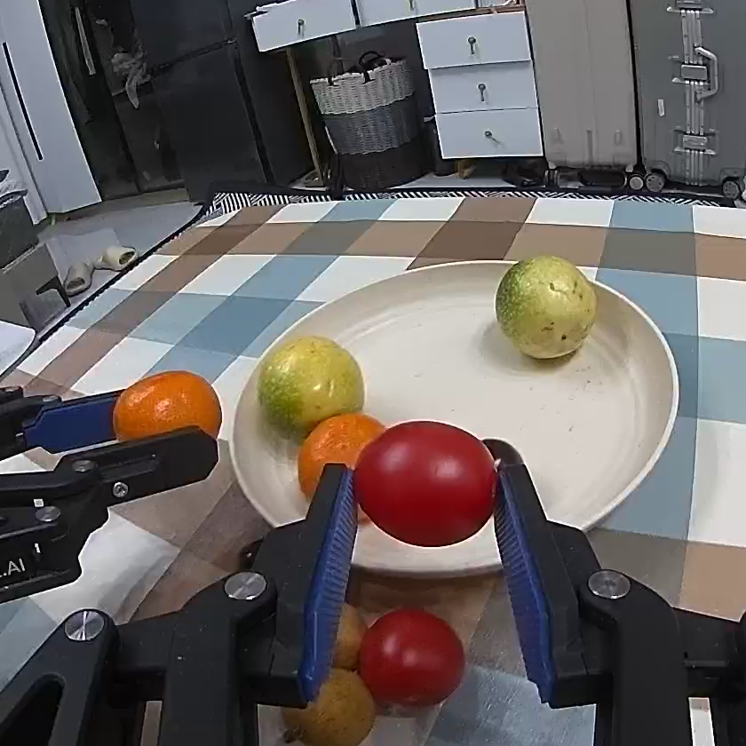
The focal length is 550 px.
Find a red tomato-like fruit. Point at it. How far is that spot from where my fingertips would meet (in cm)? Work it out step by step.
Where the fingertips would meet: pixel (428, 502), depth: about 12.9 cm
Red tomato-like fruit: pixel (424, 480), depth: about 10.7 cm
Forward = object depth - fingertip depth = 10.7 - 12.9 = -2.2 cm
Right of the fingertips: about -0.1 cm
Down from the fingertips: about -1.1 cm
Straight-line distance = sqrt(forward^2 + right^2 + down^2) = sqrt((-2.2)^2 + (-0.1)^2 + (-1.1)^2) = 2.5 cm
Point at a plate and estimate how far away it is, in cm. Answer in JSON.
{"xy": [587, 420], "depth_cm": 23.0}
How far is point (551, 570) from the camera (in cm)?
7.9
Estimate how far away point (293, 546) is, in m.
0.089
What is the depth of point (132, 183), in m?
2.456
